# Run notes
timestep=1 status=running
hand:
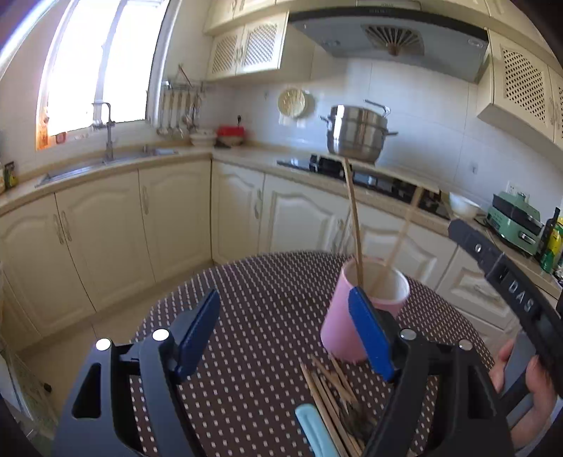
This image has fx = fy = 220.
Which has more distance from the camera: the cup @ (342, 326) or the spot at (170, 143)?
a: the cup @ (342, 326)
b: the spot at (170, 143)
b
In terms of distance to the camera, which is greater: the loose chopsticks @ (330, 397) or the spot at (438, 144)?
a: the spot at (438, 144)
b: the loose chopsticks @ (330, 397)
a
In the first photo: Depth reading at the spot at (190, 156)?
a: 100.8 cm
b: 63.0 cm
a
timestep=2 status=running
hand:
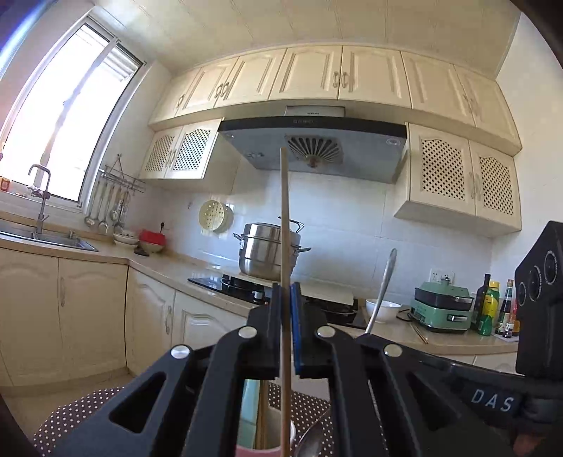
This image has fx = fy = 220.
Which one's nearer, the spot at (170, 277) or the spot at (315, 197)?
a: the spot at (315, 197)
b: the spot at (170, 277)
b
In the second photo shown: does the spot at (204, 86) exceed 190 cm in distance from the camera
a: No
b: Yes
a
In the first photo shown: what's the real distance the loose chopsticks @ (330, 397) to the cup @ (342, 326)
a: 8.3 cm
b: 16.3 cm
a
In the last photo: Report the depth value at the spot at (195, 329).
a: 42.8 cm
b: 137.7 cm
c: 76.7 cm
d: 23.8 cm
c
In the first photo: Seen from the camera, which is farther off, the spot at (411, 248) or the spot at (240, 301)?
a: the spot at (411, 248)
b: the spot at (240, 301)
a
